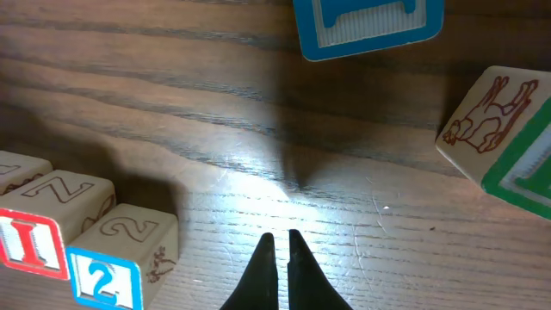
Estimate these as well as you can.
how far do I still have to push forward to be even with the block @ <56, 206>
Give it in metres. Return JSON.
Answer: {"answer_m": 0.013}
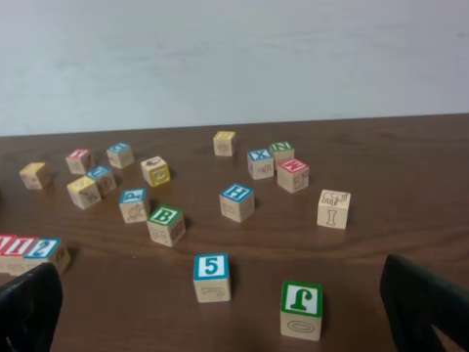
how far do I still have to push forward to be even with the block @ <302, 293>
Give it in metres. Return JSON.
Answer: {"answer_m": 0.113}
